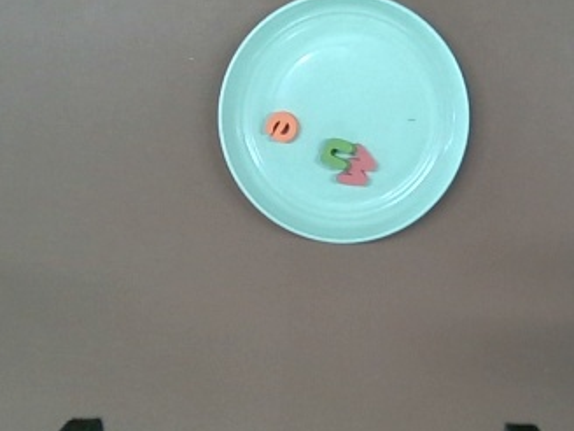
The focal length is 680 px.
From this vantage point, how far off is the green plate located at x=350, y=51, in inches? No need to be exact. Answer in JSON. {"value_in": 21}
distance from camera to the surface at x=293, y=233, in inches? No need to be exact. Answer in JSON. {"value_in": 23}
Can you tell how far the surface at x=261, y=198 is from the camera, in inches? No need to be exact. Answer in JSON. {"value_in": 22}
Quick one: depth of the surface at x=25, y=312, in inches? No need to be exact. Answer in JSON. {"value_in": 25}
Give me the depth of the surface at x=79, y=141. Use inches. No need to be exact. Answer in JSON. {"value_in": 23}
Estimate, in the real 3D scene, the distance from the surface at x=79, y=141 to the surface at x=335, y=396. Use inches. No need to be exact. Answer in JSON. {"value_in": 12}
